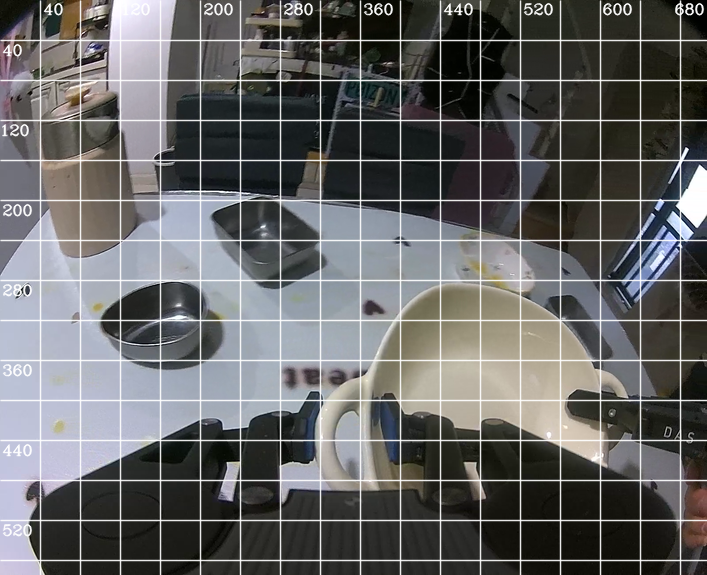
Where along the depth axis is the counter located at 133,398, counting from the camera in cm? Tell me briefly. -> It's 26.6 cm away.
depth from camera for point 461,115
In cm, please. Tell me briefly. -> Close to 163.5 cm.
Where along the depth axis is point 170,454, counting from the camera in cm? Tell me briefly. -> It's roughly 7.8 cm from the lens.
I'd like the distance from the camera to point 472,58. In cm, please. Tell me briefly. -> Point 472,58 sits about 133.6 cm away.
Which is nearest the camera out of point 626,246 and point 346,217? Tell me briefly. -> Looks like point 346,217.
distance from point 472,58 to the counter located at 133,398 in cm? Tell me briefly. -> That's roughly 210.3 cm.
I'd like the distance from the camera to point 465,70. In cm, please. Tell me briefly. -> It's 139.8 cm away.
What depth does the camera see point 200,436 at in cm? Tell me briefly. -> It's about 8.6 cm away.
